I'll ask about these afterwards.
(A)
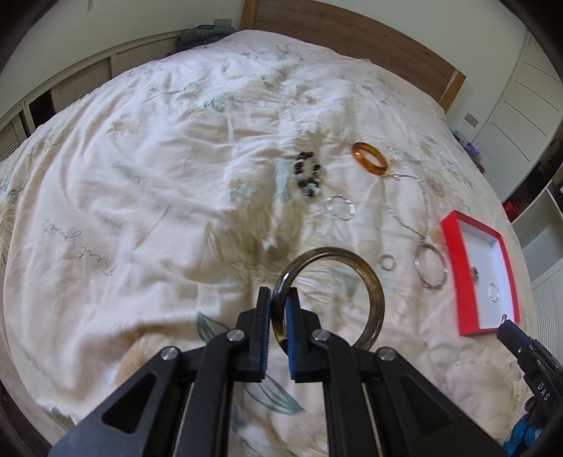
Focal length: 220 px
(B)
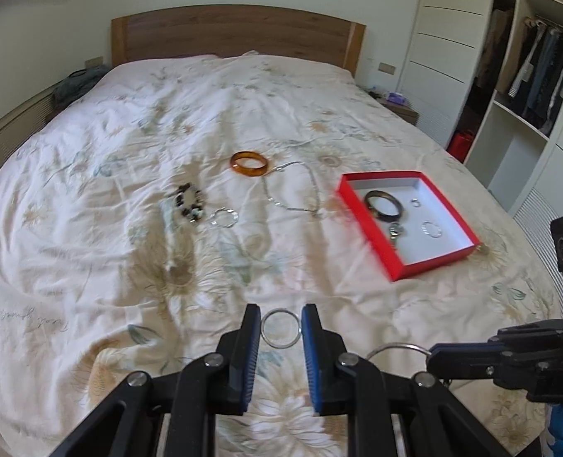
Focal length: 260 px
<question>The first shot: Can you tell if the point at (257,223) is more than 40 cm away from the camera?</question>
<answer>No.</answer>
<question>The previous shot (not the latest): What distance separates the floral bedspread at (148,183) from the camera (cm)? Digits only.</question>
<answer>20.0</answer>
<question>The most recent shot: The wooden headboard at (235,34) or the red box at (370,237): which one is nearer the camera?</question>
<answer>red box</answer>
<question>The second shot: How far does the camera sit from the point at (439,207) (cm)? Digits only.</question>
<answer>44.4</answer>
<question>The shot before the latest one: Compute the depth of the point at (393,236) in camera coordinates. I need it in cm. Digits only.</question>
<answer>25.9</answer>
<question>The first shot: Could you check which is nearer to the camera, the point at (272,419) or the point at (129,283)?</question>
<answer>point at (272,419)</answer>
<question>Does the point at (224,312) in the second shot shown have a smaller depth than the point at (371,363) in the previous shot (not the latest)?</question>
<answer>No.</answer>
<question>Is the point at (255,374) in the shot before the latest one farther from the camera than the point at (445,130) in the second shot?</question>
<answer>No.</answer>
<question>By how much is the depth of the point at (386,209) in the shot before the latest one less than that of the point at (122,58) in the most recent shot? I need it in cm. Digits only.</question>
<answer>98.5</answer>
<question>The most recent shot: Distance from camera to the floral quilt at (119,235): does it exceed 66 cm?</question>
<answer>No.</answer>
